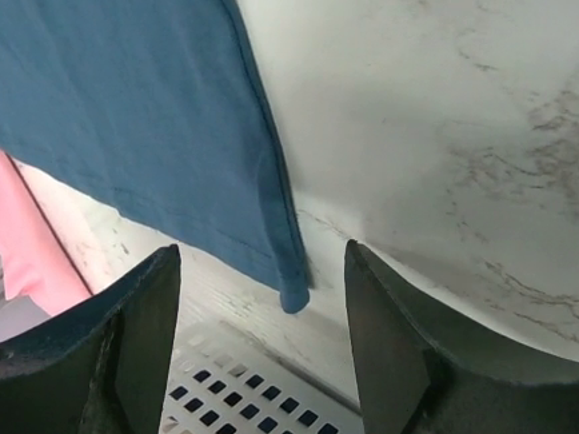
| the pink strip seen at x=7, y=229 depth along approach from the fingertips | 190mm |
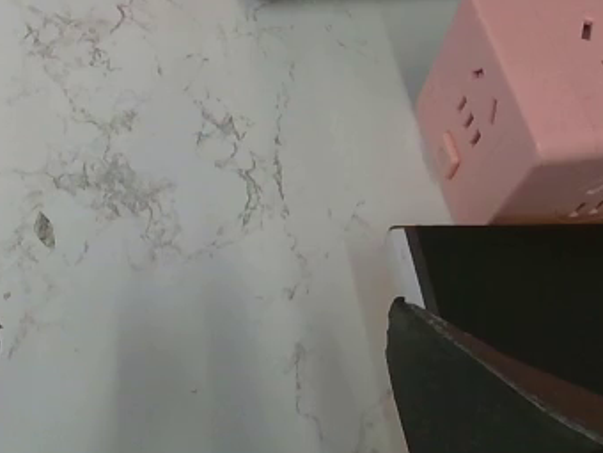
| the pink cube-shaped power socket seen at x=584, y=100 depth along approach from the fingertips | 59mm |
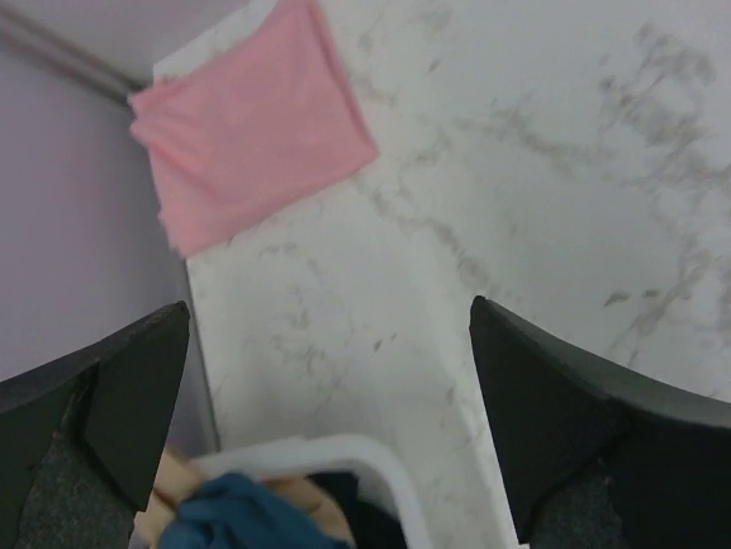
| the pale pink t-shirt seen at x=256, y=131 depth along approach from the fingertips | 287mm |
